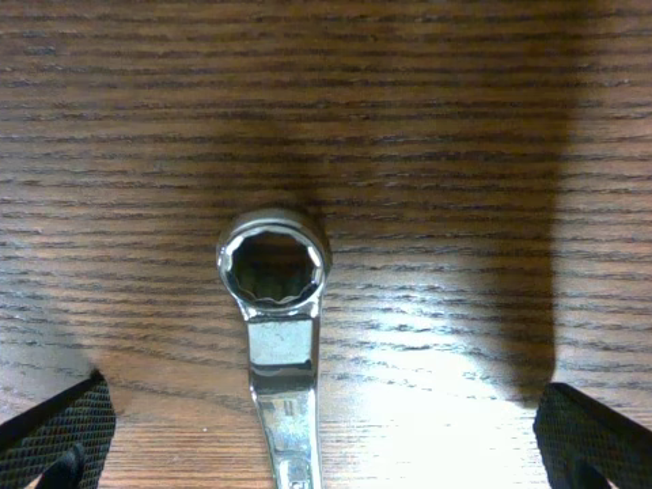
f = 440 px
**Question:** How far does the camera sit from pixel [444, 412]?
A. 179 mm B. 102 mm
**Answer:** B. 102 mm

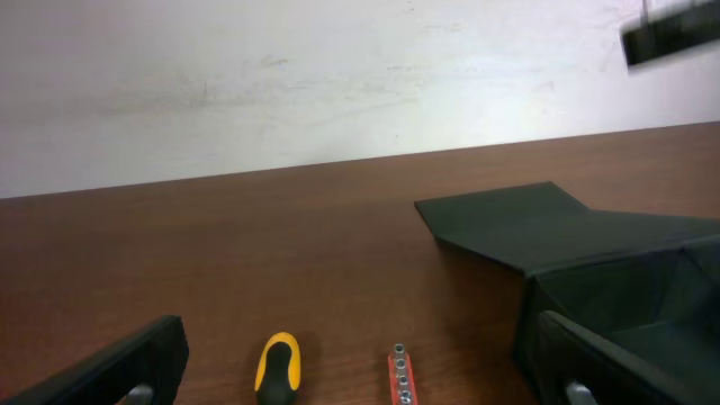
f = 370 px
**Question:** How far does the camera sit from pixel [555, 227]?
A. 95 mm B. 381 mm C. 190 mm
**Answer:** B. 381 mm

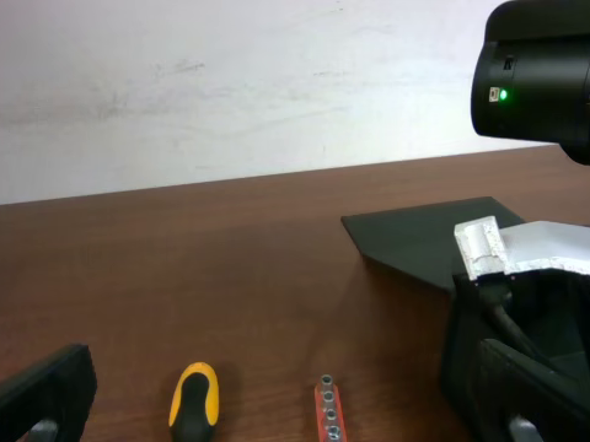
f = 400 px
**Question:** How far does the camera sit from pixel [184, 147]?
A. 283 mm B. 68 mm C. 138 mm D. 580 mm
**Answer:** D. 580 mm

